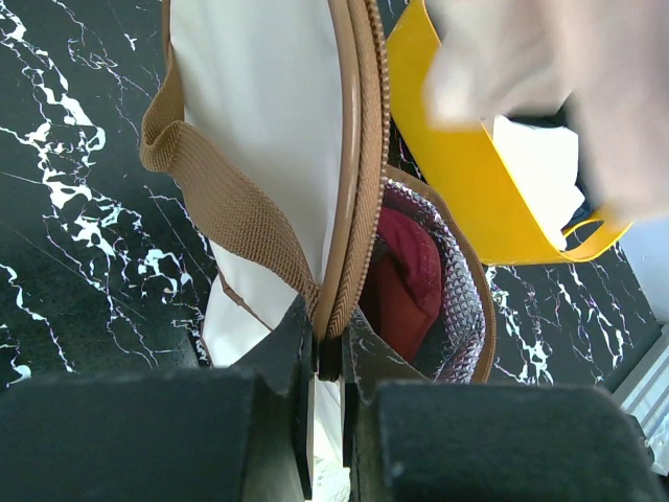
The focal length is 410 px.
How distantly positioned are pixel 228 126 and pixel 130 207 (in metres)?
0.217

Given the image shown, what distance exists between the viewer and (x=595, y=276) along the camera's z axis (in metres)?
0.562

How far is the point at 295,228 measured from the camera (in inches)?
5.21

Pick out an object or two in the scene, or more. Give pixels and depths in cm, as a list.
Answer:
- yellow tub [450, 178]: 42.0 cm
- open laundry bag [261, 126]: 13.9 cm

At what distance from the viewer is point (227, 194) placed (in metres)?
0.148

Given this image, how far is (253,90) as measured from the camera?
5.44 inches

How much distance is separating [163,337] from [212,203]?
0.701 feet

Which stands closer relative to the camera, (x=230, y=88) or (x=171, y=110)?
(x=230, y=88)

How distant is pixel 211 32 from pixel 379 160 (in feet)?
0.329

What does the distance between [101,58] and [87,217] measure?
141 mm

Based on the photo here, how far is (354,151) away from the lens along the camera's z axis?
0.295 ft

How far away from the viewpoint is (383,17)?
0.477 metres

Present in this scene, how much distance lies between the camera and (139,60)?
1.172 feet

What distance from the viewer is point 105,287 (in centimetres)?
31.6

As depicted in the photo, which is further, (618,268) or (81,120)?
(618,268)

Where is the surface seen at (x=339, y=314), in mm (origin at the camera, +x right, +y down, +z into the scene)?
(1, 16, 107)

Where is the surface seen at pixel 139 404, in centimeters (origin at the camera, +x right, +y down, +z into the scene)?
(-1.6, 1.2, 3.3)

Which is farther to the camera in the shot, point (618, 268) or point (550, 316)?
point (618, 268)
